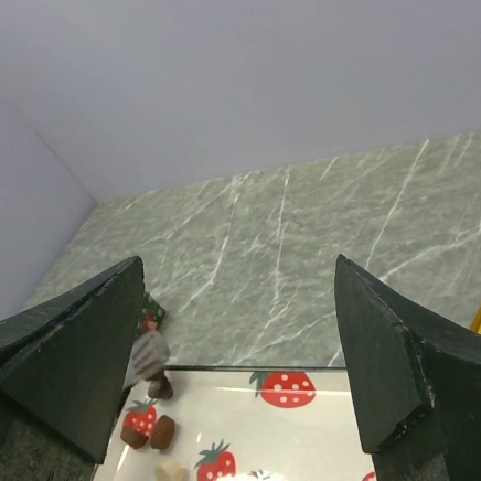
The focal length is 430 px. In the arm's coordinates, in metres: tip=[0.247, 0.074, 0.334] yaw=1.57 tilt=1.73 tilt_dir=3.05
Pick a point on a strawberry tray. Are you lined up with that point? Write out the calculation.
Strawberry tray: at (274, 425)
Where the gripper would land if lowered vertically: below the image
Gap right in the image ≈ -0.140 m
Gap up in the image ≈ 0.107 m
Image right, in the arm's axes = (cos(yaw), sin(yaw)) = (cos(1.57), sin(1.57)) = (0.001, 1.000)
Image up, in the arm's axes = (-sin(yaw), cos(yaw)) = (-1.000, 0.001)
Move = gap right × image right + gap up × image up = -0.140 × (0.001, 1.000) + 0.107 × (-1.000, 0.001) = (-0.107, -0.140) m
New position = tip + move = (0.247, 0.074) + (-0.107, -0.140) = (0.140, -0.066) m
Distance to move = √((-0.107)² + (-0.140)²) = 0.176 m
Lined up (within 0.02 m)? 0.176 ≥ 0.02, so no
